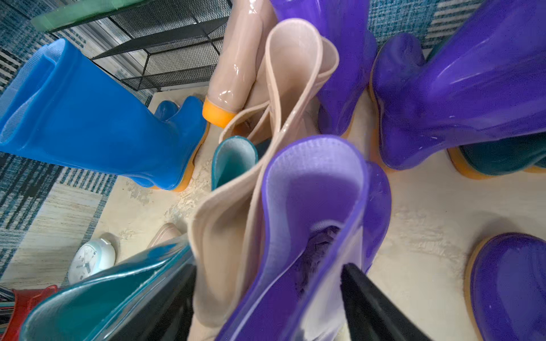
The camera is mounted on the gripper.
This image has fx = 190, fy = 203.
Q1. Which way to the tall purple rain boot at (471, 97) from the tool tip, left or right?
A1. Right, that's it.

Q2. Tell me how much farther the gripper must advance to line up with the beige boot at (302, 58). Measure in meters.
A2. Approximately 0.090 meters.

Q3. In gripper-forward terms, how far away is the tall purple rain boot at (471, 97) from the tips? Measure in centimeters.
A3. Approx. 11.9 centimeters.

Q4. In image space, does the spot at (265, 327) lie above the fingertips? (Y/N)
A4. N.

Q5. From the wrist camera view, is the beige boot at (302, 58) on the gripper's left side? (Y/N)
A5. N

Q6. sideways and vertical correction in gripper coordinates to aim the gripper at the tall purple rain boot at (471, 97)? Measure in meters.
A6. Move 0.179 meters right and 0.065 meters up.

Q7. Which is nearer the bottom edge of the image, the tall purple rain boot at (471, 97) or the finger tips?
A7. The finger tips are closer to the bottom edge than the tall purple rain boot at (471, 97).

